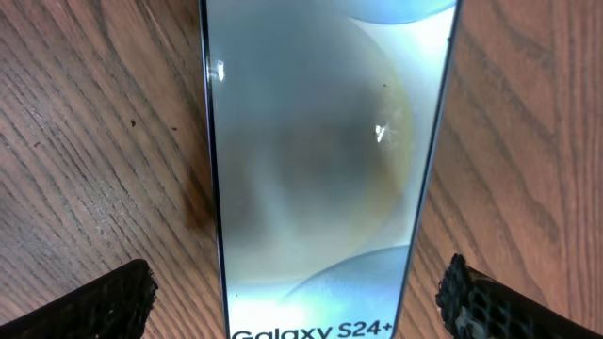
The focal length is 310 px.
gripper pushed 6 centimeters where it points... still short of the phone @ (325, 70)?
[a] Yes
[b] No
b
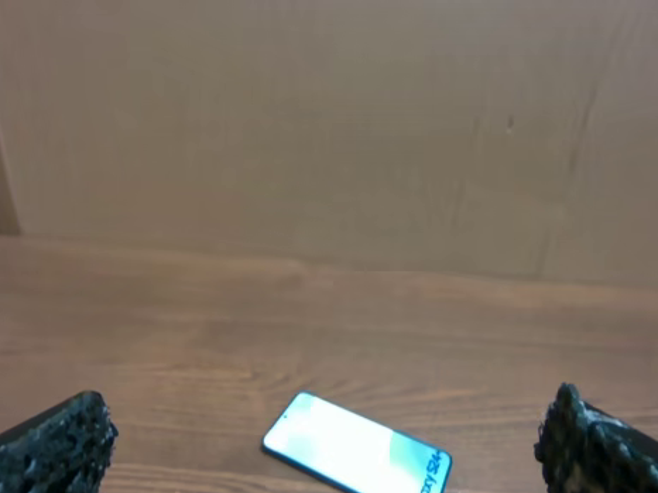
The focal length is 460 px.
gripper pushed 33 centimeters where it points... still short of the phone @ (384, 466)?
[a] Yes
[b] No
b
